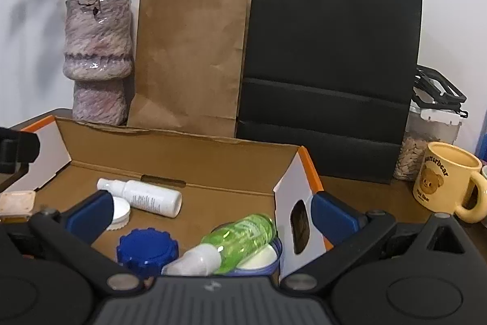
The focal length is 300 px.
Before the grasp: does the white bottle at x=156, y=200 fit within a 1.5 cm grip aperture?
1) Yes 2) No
2) No
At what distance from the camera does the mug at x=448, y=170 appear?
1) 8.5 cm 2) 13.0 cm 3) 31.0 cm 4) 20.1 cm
3) 31.0 cm
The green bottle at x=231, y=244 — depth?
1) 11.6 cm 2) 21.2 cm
2) 21.2 cm
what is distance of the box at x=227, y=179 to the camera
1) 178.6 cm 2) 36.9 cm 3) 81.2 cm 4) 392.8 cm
2) 36.9 cm
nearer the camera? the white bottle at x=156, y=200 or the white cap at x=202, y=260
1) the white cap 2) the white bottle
1) the white cap
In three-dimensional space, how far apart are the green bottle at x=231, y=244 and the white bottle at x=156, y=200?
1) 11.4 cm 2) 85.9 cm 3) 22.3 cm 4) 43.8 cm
1) 11.4 cm
